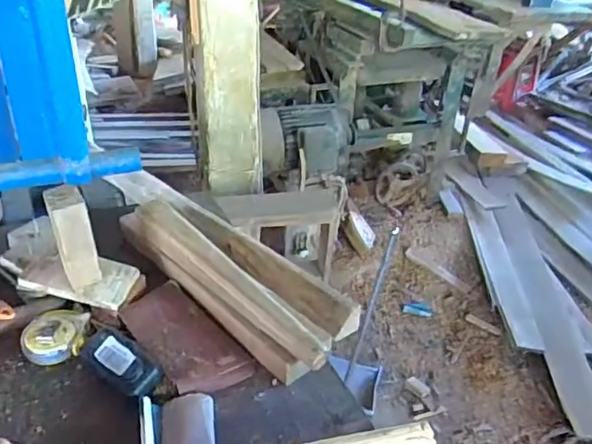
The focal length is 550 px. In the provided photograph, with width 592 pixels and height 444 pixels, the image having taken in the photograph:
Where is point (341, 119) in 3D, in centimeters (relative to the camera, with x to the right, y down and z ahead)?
(15.1, -34.2, 183.5)

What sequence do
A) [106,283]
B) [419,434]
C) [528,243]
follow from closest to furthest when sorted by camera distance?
[419,434] < [106,283] < [528,243]

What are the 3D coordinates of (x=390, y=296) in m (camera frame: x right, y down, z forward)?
(0.354, 0.277, 2.057)

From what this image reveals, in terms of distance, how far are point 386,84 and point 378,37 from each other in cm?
61.6

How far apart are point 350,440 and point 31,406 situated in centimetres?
34.1

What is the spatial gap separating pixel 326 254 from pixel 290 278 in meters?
0.826

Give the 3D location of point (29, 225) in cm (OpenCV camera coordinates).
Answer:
(-41.2, 0.6, 83.1)

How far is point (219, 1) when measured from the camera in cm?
129.4

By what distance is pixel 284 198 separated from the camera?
6.019 feet

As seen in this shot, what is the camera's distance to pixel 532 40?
7.288 feet

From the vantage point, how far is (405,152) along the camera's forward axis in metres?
2.429

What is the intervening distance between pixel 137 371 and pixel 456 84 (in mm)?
1937

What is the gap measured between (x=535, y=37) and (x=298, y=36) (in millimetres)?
936

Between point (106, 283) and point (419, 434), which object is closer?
point (419, 434)

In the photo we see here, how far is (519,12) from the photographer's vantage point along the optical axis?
84.41 inches

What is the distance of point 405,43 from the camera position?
172.6 centimetres

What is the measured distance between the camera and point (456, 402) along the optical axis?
165.3cm

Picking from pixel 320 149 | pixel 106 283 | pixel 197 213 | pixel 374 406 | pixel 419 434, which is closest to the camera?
pixel 419 434

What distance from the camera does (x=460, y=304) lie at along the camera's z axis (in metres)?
2.031

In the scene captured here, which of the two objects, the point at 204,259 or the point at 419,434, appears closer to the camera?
the point at 419,434

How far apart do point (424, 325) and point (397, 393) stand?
33.2 centimetres

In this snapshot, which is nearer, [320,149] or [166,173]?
[320,149]

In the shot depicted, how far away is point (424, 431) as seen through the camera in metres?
0.540
